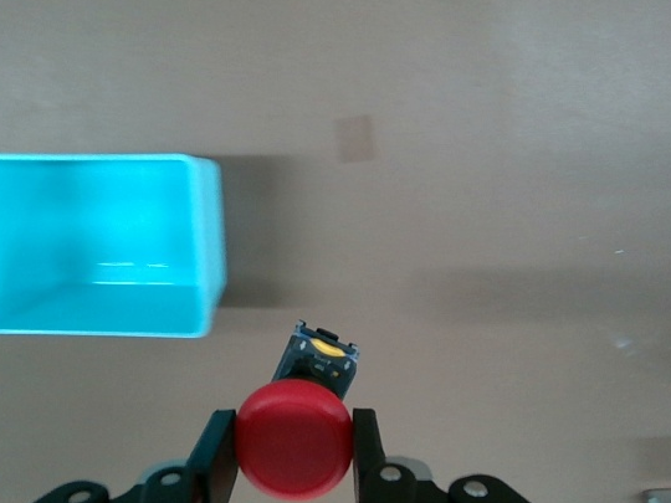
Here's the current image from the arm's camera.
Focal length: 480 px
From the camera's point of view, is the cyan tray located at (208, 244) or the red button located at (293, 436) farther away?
cyan tray
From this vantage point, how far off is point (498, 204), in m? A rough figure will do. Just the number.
0.33
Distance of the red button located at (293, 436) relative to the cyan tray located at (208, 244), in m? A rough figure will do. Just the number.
0.17
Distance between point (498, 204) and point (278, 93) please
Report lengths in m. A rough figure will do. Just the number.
0.17
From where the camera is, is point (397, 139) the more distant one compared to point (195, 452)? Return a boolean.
True
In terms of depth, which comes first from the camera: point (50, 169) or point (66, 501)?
point (66, 501)
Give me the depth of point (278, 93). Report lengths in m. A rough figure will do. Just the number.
0.31
